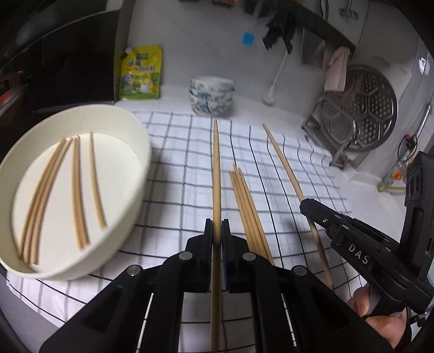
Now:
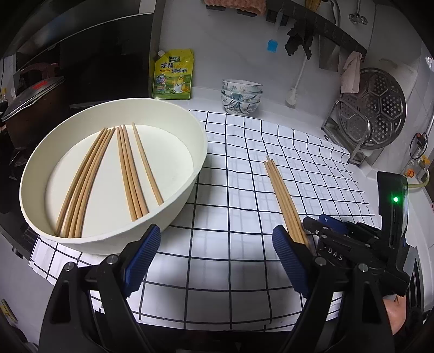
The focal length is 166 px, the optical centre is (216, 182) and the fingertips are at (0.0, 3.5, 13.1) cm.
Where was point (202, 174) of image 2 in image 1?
[155, 190]
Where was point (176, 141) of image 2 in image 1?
[130, 152]
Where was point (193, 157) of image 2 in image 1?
[141, 172]
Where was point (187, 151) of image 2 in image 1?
[138, 163]
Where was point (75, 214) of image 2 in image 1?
[33, 234]
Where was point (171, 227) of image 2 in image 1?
[120, 252]
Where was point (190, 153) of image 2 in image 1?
[141, 167]
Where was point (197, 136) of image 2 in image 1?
[144, 149]
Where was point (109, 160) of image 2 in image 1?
[62, 176]
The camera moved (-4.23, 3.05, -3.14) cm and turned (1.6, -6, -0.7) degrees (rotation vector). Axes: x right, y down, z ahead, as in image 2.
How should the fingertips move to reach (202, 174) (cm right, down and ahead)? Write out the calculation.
Same point in image 1: (155, 190)
Lens distortion: too large to triangulate
Depth by eye ≈ 27.5 cm
Right of the camera = (x - centre x) × depth / focal length = (202 - 216) × 27.5 / 166 = -2.3 cm
Down from the camera = (y - centre y) × depth / focal length = (174 - 182) × 27.5 / 166 = -1.3 cm
From the fingertips = (right, down, depth) - fingertips = (-2.3, -1.3, 27.5) - (0.0, 3.5, 13.1) = (-2.3, -4.8, 14.4) cm
Between the fingers? no
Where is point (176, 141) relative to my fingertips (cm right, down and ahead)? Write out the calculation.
Same point in image 1: (130, 152)
Lens distortion: too large to triangulate
Depth by eye ≈ 28.6 cm
Right of the camera ≈ -7.2 cm
Down from the camera ≈ -7.3 cm
From the fingertips = (right, down, depth) - fingertips = (-7.2, -7.3, 28.6) - (0.0, 3.5, 13.1) = (-7.2, -10.8, 15.5) cm
Between the fingers? no
